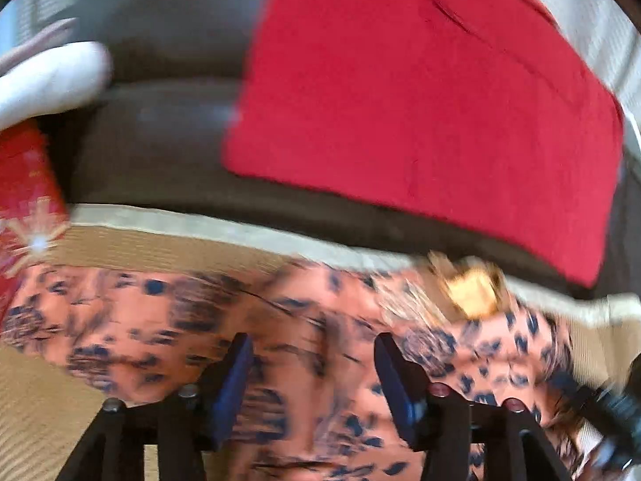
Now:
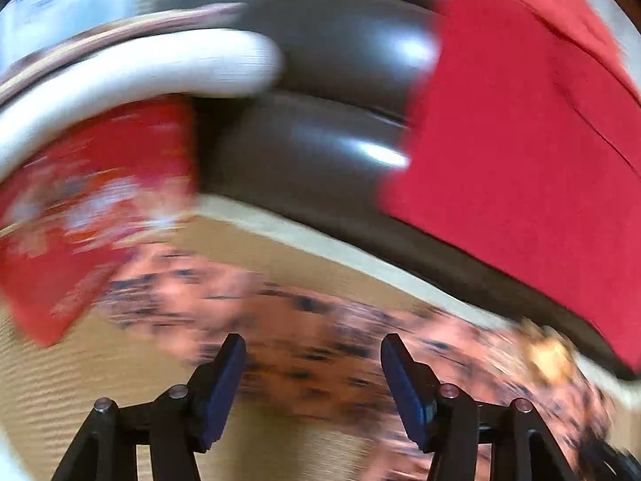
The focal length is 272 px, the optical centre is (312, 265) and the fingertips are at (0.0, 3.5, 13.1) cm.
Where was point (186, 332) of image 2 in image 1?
[63, 341]
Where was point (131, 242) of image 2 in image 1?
[17, 270]
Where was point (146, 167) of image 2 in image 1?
[12, 198]
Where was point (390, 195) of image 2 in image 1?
[234, 155]
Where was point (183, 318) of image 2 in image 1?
[58, 329]
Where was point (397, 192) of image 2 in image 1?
[241, 150]
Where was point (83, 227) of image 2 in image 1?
out of view
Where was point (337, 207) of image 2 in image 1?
[188, 182]
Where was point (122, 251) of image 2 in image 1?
[14, 279]
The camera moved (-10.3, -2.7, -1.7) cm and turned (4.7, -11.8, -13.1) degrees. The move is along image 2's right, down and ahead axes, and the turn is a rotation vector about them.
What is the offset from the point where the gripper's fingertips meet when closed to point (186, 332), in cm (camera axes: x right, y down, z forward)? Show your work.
In image 1: (63, 341)
Lens distortion: too large to triangulate
Depth by eye ≈ 24.0 cm
Right of the camera ≈ -12.4 cm
Down from the camera ≈ 6.6 cm
From the fingertips = (right, down, depth) - fingertips = (-12.4, 6.6, 24.0) - (0.0, 3.5, 13.1) = (-12.4, 3.1, 10.9) cm
Between the fingers? no
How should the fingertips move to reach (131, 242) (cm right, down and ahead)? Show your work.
In image 1: (17, 270)
Lens distortion: too large to triangulate
Depth by eye ≈ 25.8 cm
Right of the camera ≈ -20.5 cm
Down from the camera ≈ -2.6 cm
From the fingertips = (right, down, depth) - fingertips = (-20.5, -2.6, 25.8) - (0.0, 3.5, 13.1) = (-20.5, -6.1, 12.7) cm
Between the fingers? no
